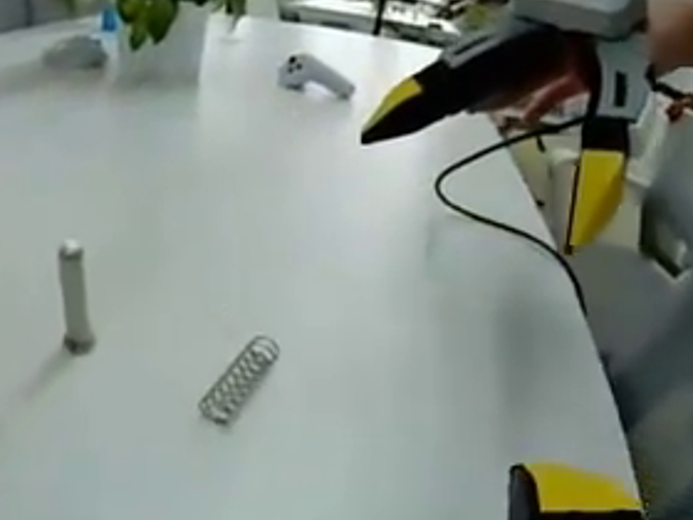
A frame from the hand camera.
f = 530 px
Looking at the bare pin @ 73,298 and point 469,382, the one further back is point 469,382.
Going straight from point 206,95 to point 179,489 covers 619 mm.
A straight line from point 548,236 to the bare pin @ 73,298 would be 401 mm long.
The depth at point 548,236 is 463 mm.
